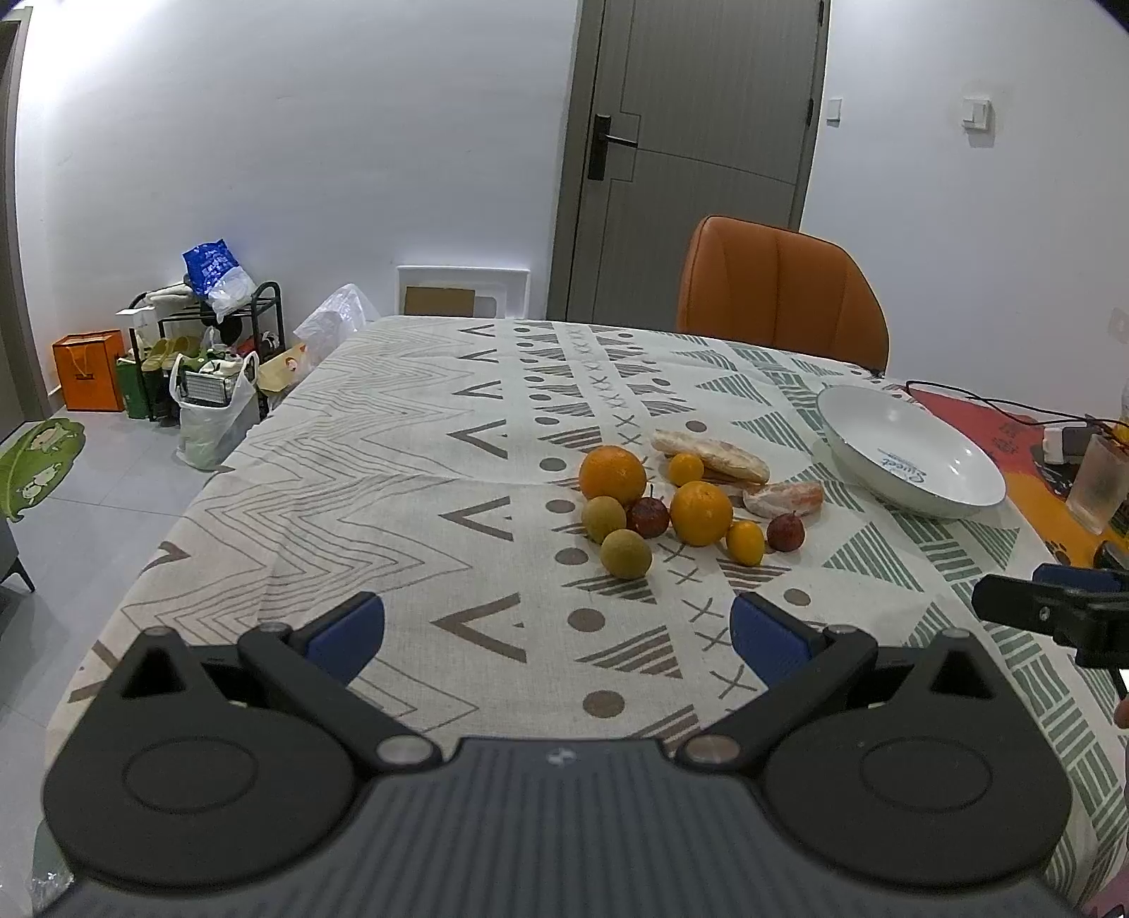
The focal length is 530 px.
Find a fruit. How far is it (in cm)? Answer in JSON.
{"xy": [699, 508], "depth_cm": 29.4}
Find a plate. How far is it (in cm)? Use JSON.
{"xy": [911, 457], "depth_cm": 43.4}
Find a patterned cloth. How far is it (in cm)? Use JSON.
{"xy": [413, 473], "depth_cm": 33.1}
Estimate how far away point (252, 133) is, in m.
1.315
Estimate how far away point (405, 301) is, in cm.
168.5
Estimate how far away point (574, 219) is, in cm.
162.3
